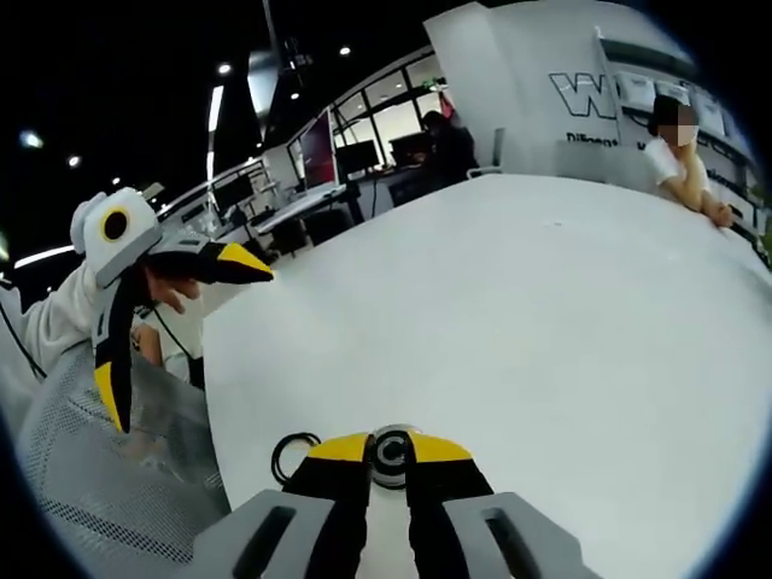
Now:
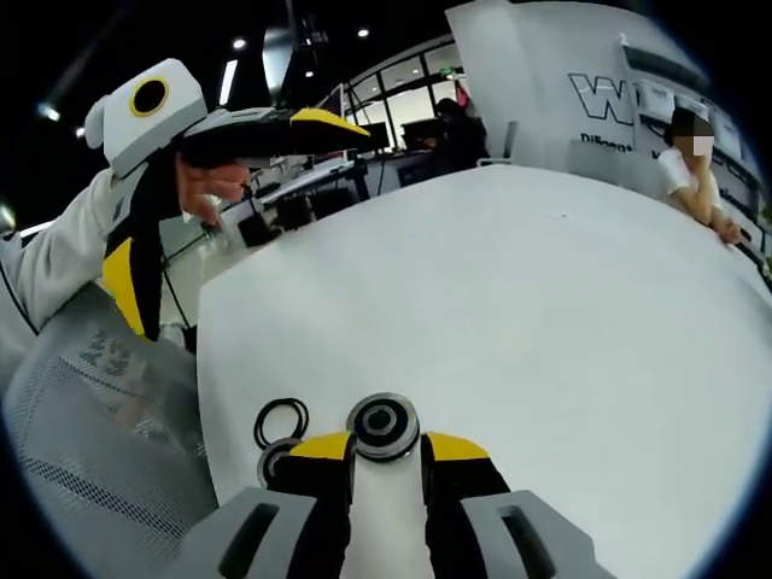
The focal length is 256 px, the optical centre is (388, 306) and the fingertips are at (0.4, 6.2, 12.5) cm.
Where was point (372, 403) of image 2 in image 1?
[385, 435]
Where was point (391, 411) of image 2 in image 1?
[402, 442]
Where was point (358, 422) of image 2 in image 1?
[374, 452]
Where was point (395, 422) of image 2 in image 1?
[404, 453]
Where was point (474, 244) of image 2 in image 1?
[470, 262]
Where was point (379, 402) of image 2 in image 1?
[391, 433]
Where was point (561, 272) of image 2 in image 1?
[556, 282]
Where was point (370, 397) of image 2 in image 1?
[382, 429]
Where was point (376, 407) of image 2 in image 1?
[390, 438]
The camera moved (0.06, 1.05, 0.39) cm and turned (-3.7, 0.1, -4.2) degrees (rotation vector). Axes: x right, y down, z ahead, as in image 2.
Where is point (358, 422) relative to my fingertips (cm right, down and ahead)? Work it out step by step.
Match in image 1: (374, 452)
Lens distortion: too large to triangulate
Estimated depth ≈ 13.7 cm
Right of the camera ≈ -1.7 cm
Down from the camera ≈ 6.7 cm
From the fingertips = (right, down, depth) - fingertips = (-1.7, 6.7, 13.7) - (0.4, 6.2, 12.5) = (-2.1, 0.5, 1.2) cm
Is that point where the fingertips would close? maybe
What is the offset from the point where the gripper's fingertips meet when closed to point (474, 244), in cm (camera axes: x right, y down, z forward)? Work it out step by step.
Match in image 1: (470, 262)
Lens distortion: small
Without the rotation = (470, 262) rotated by (3.7, -0.1, 4.2) degrees = (474, 251)
Shift in y = 251 - 244 = 7 px, too small to triangulate
Estimated depth ≈ 31.9 cm
Right of the camera ≈ 11.4 cm
Down from the camera ≈ -8.3 cm
From the fingertips = (right, down, depth) - fingertips = (11.4, -8.3, 31.9) - (0.4, 6.2, 12.5) = (11.0, -14.5, 19.4) cm
Is that point where the fingertips would close? no
